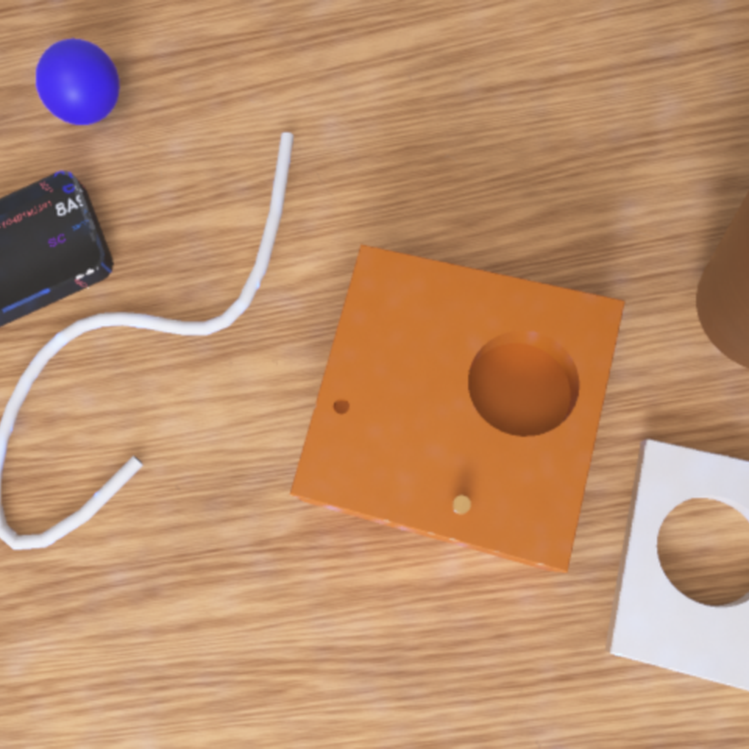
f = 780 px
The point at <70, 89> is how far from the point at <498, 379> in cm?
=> 24
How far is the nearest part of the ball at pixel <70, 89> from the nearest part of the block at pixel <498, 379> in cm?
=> 15
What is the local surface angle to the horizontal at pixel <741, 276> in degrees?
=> 83
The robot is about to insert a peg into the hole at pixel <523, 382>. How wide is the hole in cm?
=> 4
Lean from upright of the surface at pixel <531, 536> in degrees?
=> 90
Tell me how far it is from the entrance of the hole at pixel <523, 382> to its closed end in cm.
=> 2
